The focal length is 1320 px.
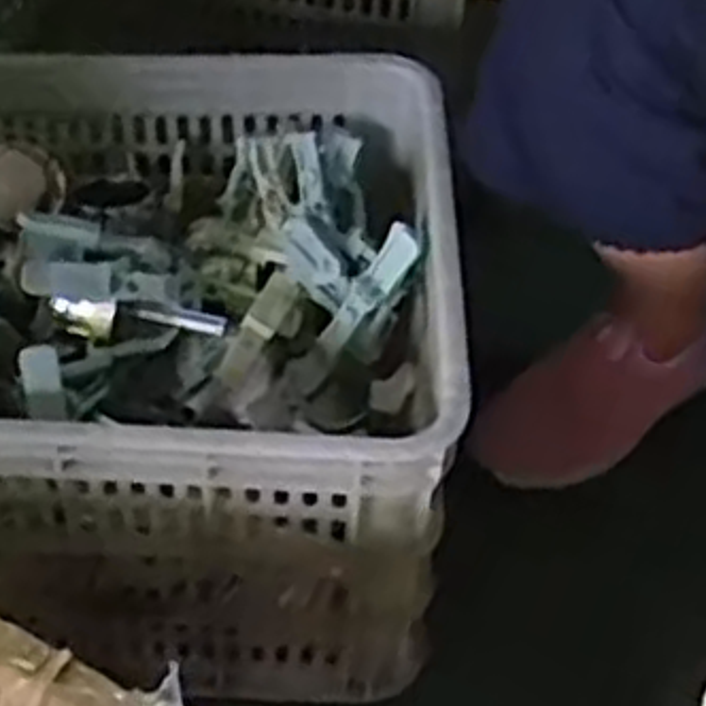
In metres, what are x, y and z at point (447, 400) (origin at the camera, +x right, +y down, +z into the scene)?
(0.051, 0.025, 0.732)

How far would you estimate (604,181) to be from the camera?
0.828 meters

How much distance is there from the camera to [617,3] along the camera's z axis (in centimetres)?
73.7

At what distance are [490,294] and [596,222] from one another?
0.224 m

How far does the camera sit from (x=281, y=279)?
861 millimetres

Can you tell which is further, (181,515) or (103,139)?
(103,139)

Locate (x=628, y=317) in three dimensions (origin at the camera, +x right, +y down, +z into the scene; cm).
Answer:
(20.8, -2.8, 103.3)

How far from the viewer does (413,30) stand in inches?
44.62

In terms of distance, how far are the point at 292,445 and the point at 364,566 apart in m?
0.143

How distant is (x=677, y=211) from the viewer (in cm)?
83.5

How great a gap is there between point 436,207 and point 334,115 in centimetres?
16.2

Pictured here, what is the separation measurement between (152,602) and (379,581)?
6.52 inches

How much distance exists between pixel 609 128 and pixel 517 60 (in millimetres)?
68

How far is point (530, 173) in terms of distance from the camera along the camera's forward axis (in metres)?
0.844

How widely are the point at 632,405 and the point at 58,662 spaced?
21.59 inches

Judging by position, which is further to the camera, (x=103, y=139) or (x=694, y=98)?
(x=103, y=139)

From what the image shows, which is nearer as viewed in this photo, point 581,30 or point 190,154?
point 581,30

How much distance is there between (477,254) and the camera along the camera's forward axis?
3.413ft

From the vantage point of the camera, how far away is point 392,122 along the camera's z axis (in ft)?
3.110

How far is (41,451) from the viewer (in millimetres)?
708

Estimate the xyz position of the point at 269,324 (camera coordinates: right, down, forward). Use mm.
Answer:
(-54, -19, 847)
